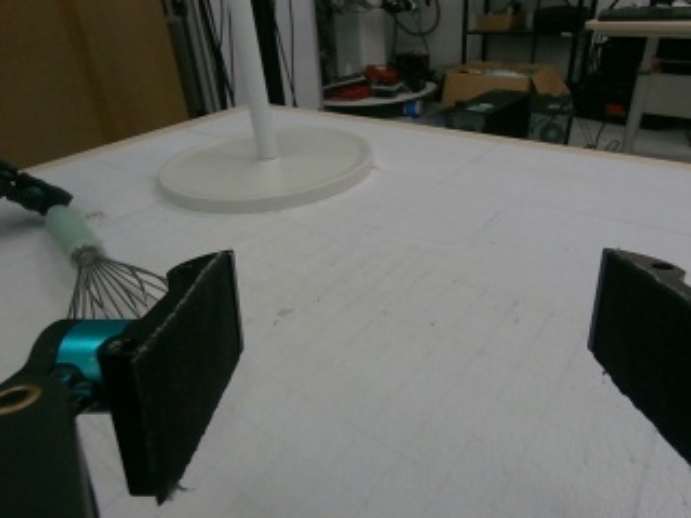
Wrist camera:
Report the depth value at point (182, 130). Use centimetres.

Approx. 62.5 centimetres.

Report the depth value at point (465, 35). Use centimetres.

Approx. 312.5 centimetres.

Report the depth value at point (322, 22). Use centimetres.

Approx. 302.1 centimetres.

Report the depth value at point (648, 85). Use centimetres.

Approx. 173.1 centimetres.

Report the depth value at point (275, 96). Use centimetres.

Approx. 155.9 centimetres.

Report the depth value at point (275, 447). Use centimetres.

Approx. 19.4 centimetres.

